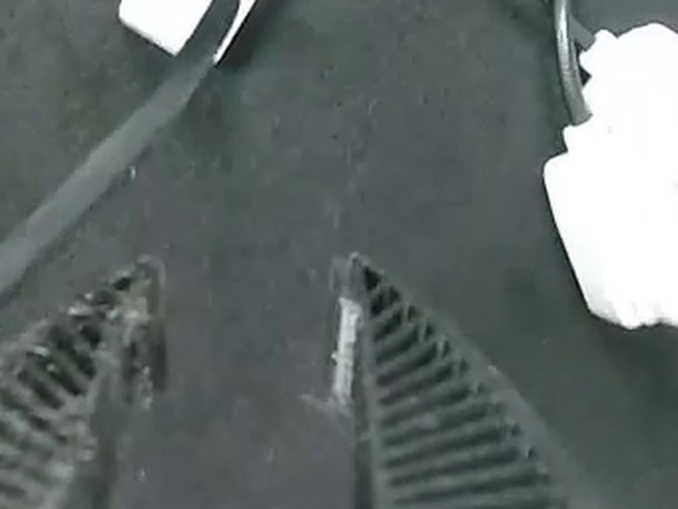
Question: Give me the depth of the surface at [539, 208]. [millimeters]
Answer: 275 millimeters.

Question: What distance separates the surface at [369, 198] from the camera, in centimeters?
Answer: 26.4 centimeters.

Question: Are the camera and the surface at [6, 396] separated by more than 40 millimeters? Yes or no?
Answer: Yes.

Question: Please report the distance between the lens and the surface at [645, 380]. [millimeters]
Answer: 285 millimeters.

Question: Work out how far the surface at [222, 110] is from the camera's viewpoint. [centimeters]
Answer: 25.3 centimeters.

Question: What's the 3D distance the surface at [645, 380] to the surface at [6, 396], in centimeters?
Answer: 22.6 centimeters.

